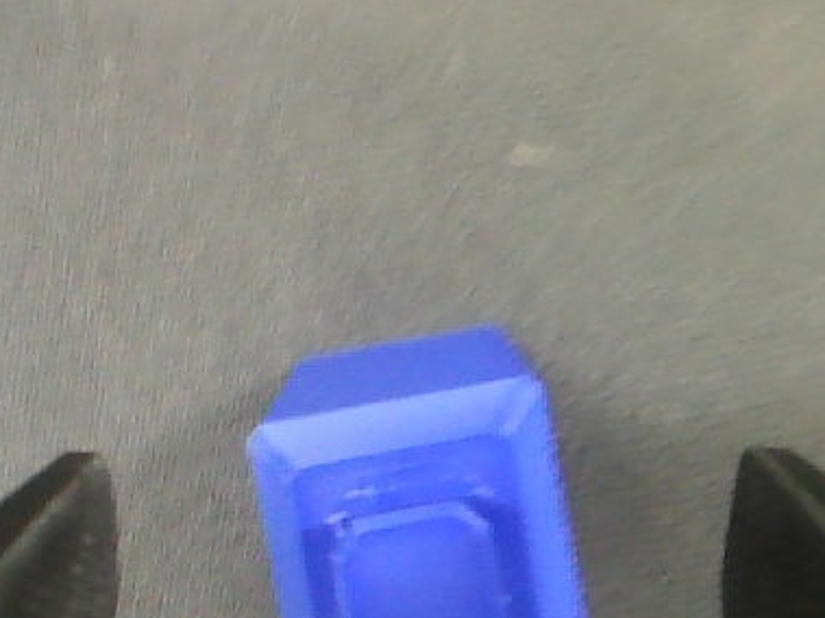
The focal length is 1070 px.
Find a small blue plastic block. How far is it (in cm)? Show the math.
Location: (403, 455)
Endpoints: (270, 544), (559, 490)
Size in the image = sqrt((559 - 270)**2 + (544 - 490)**2) = 294 px
Physical size ~ 4.5 cm
Depth = focal length * physical size / size in the image = 1070 * 4.5 / 294 = 16.4 cm
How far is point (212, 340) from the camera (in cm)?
23.4
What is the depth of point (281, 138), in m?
0.23
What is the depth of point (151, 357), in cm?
23.4
